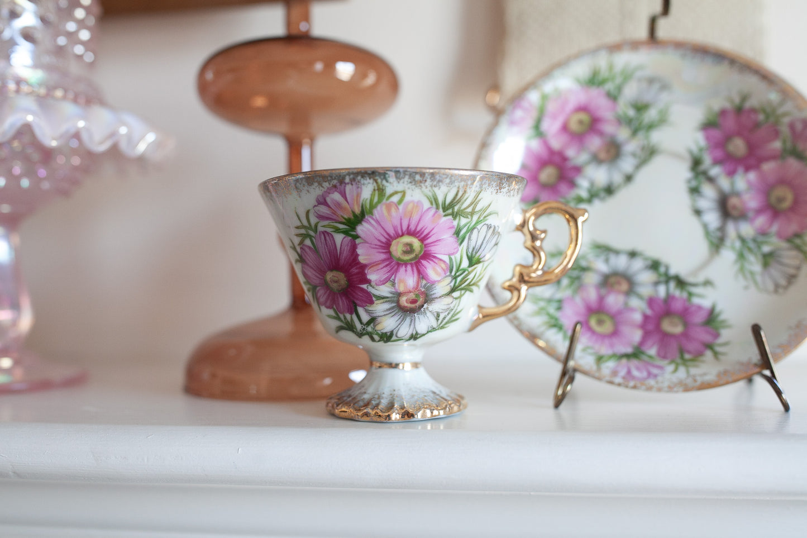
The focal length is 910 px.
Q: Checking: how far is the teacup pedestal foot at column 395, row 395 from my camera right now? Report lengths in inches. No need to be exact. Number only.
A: 13
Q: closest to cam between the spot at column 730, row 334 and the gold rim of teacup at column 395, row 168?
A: gold rim of teacup at column 395, row 168
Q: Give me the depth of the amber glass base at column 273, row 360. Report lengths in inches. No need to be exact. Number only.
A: 14
